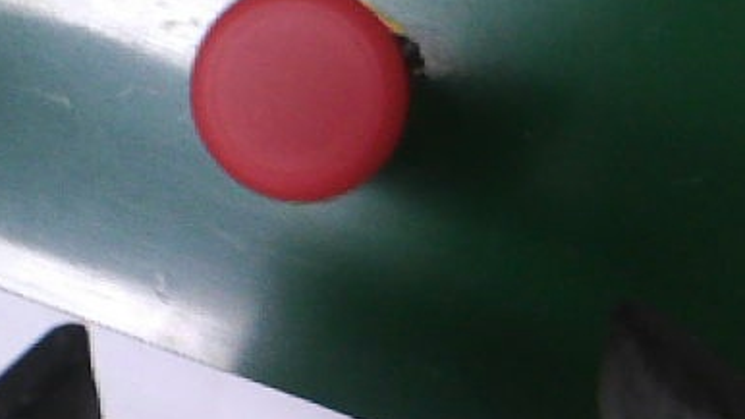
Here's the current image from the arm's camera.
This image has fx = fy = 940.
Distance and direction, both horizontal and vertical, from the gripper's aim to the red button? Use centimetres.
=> 1 centimeter to the left; 3 centimeters up
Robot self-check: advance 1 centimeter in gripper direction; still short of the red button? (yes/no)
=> yes
